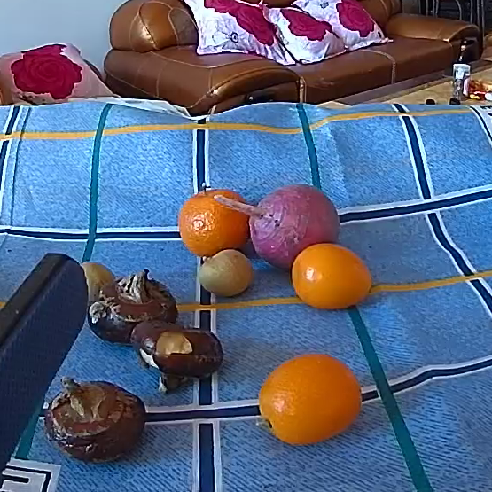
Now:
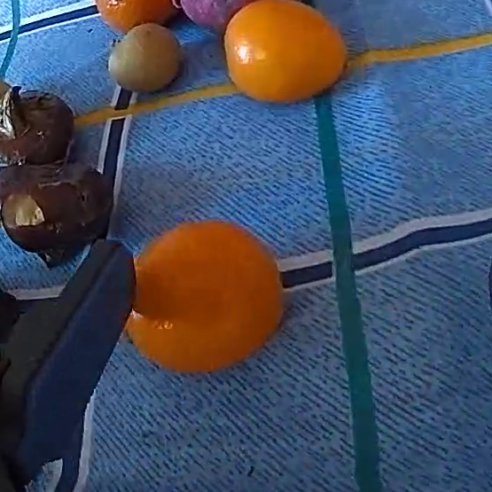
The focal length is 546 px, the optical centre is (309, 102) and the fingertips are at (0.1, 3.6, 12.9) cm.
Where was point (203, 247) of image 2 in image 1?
[320, 364]
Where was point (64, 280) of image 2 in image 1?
[183, 401]
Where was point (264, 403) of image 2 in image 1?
[347, 463]
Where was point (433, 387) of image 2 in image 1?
[453, 441]
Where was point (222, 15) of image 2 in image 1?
[288, 251]
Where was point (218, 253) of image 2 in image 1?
[329, 367]
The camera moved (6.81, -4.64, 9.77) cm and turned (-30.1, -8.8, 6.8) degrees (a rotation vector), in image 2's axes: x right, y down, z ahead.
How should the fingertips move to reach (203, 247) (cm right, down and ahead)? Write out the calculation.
Match in image 1: (320, 364)
Lens distortion: large, but it has little effect on this depth
Without the rotation = (320, 364) rotated by (30.1, 8.8, -6.8) degrees = (414, 53)
Disparity in x = 414 − 203 = 211 px
Pixels from centre = 414 − 309 = 105 px
Depth = (focal length × move right − pixels from centre × move ahead) ÷ disparity = (546 × 6.81 − 105 × 9.77) ÷ 211 = (3718.26 − 1025.85) ÷ 211 = 2692.41 ÷ 211 = 12.8 cm
Right of the camera ≈ -2.6 cm
Down from the camera ≈ 3.5 cm
From the fingertips = (right, down, depth) − fingertips = (-2.6, 3.5, 12.8) − (0.1, 3.6, 12.9) = (-2.7, -0.1, -0.1) cm
Would closing now pinch that exact spot? maybe
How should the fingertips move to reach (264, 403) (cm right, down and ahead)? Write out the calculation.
Match in image 1: (347, 463)
Lens distortion: too large to triangulate
Depth by eye ≈ 12.0 cm
Right of the camera ≈ -1.1 cm
Down from the camera ≈ 7.4 cm
From the fingertips = (right, down, depth) − fingertips = (-1.1, 7.4, 12.0) − (0.1, 3.6, 12.9) = (-1.2, 3.8, -0.9) cm
Would closing now pinch that exact spot? no
